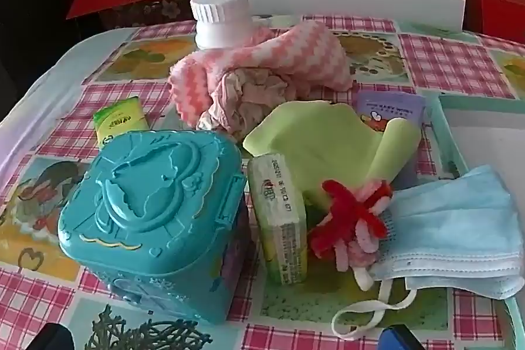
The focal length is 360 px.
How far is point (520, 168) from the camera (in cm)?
21.1
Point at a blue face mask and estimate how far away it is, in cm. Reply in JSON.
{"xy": [459, 232], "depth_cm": 15.2}
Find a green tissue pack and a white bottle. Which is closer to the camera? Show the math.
Green tissue pack: at (277, 220), depth ≈ 16.0 cm
White bottle: at (222, 15), depth ≈ 25.9 cm
Comparison: 16.0 < 25.9
Closer to the camera: green tissue pack
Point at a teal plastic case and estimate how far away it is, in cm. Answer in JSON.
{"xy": [154, 214], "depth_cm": 14.3}
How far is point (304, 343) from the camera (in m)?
0.182
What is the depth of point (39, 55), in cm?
61.1
